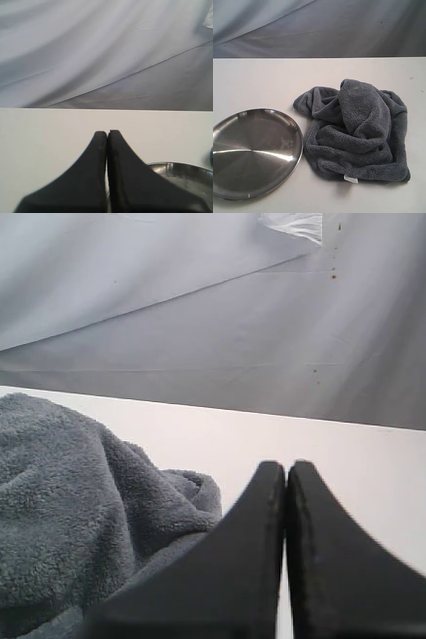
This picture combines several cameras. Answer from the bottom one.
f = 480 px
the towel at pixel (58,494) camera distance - 0.328 metres
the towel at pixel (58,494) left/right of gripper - left
